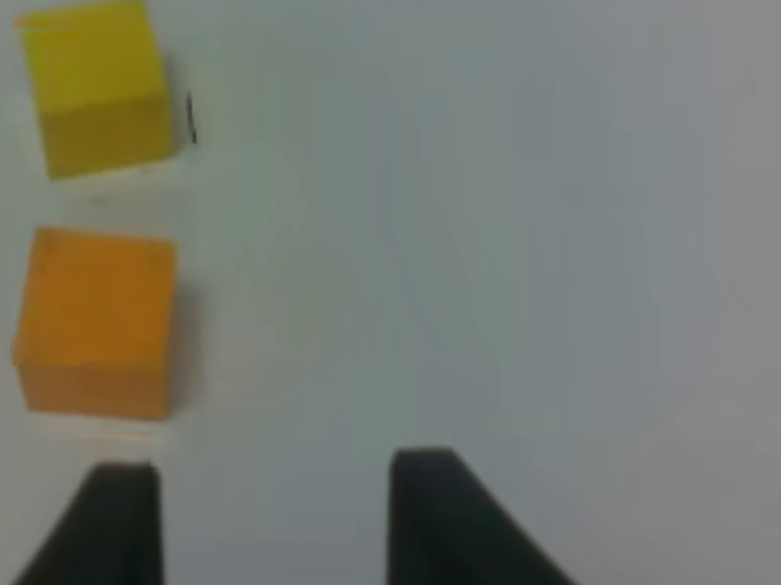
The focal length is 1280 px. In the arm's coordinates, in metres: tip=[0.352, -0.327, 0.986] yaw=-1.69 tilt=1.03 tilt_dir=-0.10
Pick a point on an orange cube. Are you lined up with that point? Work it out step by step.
Orange cube: at (100, 319)
Where the gripper would land if lowered vertically: below the picture
Error right in the picture ≈ -0.032 m
Error up in the picture ≈ 0.134 m
Picture right, in the arm's axes = (cos(yaw), sin(yaw)) = (cos(-1.69), sin(-1.69)) = (-0.119, -0.993)
Picture up, in the arm's axes = (-sin(yaw), cos(yaw)) = (0.993, -0.119)
Move = error right × picture right + error up × picture up = -0.032 × (-0.119, -0.993) + 0.134 × (0.993, -0.119) = (0.137, 0.016) m
New position = tip + move = (0.352, -0.327) + (0.137, 0.016) = (0.489, -0.311) m
Distance to move = √(0.137² + 0.016²) = 0.138 m
Lined up (within 0.02 m)? 0.138 ≥ 0.02, so no
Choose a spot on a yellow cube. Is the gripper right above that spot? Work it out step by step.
Yellow cube: at (93, 83)
Where the gripper would land if lowered vertically: below the picture
Error right in the picture ≈ -0.037 m
Error up in the picture ≈ 0.214 m
Picture right, in the arm's axes = (cos(yaw), sin(yaw)) = (cos(-1.69), sin(-1.69)) = (-0.119, -0.993)
Picture up, in the arm's axes = (-sin(yaw), cos(yaw)) = (0.993, -0.119)
Move = error right × picture right + error up × picture up = -0.037 × (-0.119, -0.993) + 0.214 × (0.993, -0.119) = (0.217, 0.011) m
New position = tip + move = (0.352, -0.327) + (0.217, 0.011) = (0.569, -0.316) m
Distance to move = √(0.217² + 0.011²) = 0.217 m
Lined up (within 0.02 m)? 0.217 ≥ 0.02, so no
